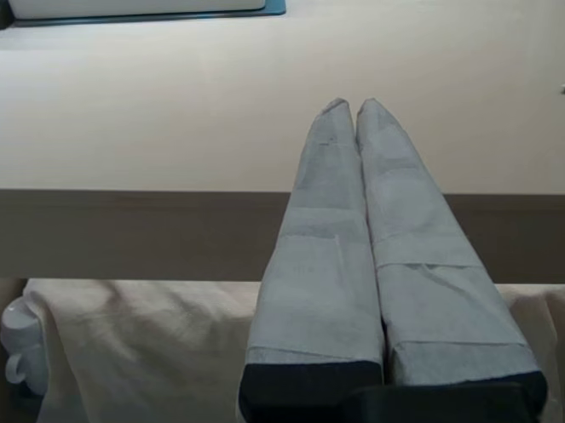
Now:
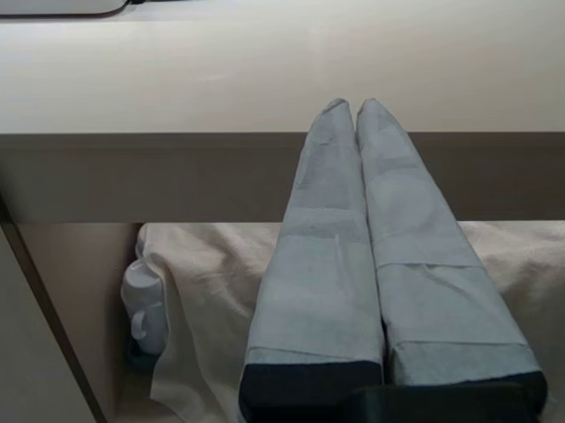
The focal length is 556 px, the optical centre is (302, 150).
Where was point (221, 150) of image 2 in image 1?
[12, 207]
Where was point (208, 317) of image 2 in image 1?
[91, 359]
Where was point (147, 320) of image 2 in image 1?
[24, 363]
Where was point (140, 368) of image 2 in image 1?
[28, 408]
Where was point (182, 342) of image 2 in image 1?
[66, 385]
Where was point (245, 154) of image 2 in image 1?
[38, 212]
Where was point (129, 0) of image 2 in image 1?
out of view
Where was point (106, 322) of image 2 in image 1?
out of view
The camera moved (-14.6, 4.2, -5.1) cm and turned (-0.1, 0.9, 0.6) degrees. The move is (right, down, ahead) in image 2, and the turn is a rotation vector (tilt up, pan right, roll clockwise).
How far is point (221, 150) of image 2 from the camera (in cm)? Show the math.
Same point in image 1: (12, 207)
Lens distortion: small
With the camera's turn undone = (12, 207) rotated by (0.1, -0.9, -0.6) degrees = (1, 210)
Shift in x = 1 − 221 = -220 px
Pixels from centre = 1 − 302 = -301 px
Depth = (focal length × move right − pixels from centre × move ahead) ÷ shift = (556 × (-14.6) − (-301) × (-5.1)) ÷ (-220) = (-8117.6 − 1535.1) ÷ (-220) = -9652.7 ÷ (-220) = 43.9 cm
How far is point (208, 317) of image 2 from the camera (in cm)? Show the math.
Same point in image 1: (91, 359)
Lens distortion: small
With the camera's turn undone = (91, 359) rotated by (0.1, -0.9, -0.6) degrees = (83, 361)
Shift in x = 83 − 208 = -125 px
Pixels from centre = 83 − 302 = -219 px
Depth = (focal length × move right − pixels from centre × move ahead) ÷ shift = (556 × (-14.6) − (-219) × (-5.1)) ÷ (-125) = (-8117.6 − 1116.9) ÷ (-125) = -9234.5 ÷ (-125) = 73.9 cm
